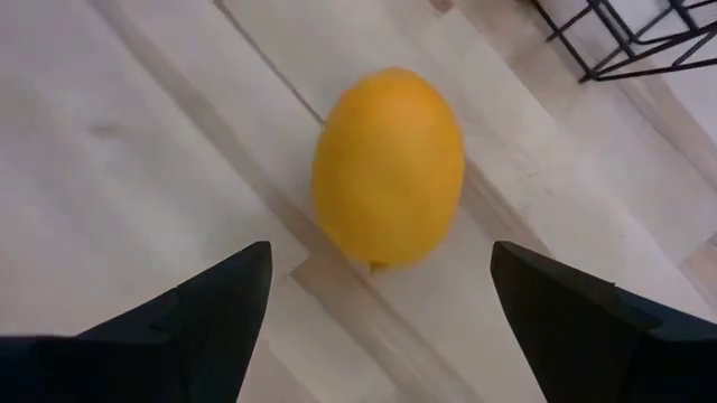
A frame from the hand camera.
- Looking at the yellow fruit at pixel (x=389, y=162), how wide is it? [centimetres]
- About 5.3 cm.
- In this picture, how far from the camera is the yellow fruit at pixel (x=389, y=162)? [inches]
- About 4.7 in.
